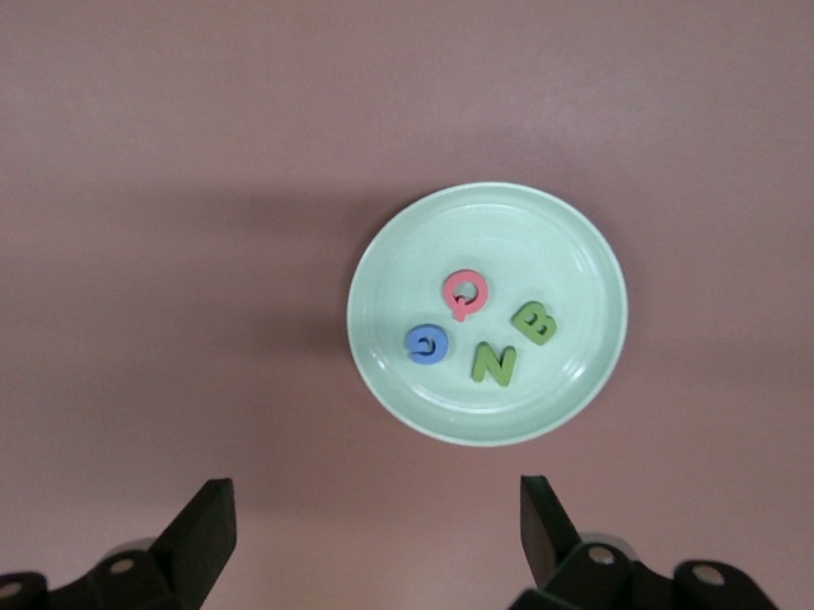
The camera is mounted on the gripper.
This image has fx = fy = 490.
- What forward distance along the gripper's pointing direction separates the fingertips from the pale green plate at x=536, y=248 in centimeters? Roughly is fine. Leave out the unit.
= 20
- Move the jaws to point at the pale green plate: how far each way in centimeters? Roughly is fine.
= right: 10; up: 8
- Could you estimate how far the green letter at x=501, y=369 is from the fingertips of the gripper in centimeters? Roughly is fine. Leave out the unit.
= 23
